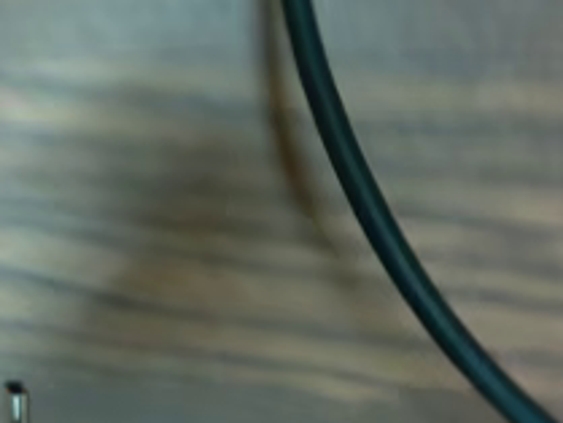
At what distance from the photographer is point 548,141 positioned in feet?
0.521

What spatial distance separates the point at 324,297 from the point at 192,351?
24 millimetres

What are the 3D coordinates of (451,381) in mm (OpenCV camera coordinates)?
(27, 28, 160)

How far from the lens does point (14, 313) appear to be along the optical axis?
150 mm

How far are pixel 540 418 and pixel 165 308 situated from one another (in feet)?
0.210

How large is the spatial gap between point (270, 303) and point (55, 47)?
58mm

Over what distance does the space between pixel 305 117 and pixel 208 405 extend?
0.052m

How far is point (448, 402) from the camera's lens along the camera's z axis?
0.525 feet

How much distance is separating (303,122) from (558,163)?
4.2 cm

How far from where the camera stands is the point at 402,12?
0.154 m

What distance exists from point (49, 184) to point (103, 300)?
0.022 meters

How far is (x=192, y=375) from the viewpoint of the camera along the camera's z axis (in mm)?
154

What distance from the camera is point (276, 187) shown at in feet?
0.504

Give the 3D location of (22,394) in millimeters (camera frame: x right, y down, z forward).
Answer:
(-45, 33, 150)

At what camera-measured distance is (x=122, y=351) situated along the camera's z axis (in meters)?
0.152

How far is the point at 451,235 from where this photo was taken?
158mm

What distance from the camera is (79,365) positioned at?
0.152 metres

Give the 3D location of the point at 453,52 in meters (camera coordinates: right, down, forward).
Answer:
(0.027, -0.026, 0.156)
